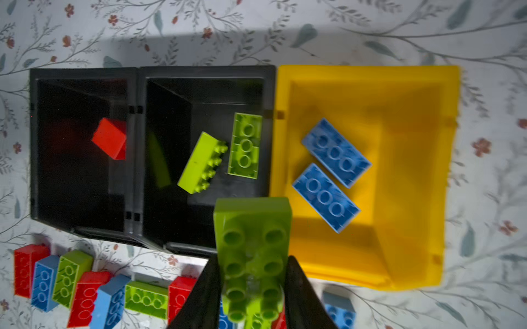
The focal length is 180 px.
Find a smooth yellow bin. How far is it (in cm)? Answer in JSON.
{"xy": [390, 107], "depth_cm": 17.9}
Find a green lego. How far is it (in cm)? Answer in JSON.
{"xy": [244, 144], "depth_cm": 19.5}
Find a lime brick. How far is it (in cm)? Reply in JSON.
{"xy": [251, 221], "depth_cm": 7.2}
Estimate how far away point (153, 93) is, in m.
0.166
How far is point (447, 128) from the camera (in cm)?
12.4
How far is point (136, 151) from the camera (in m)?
0.162
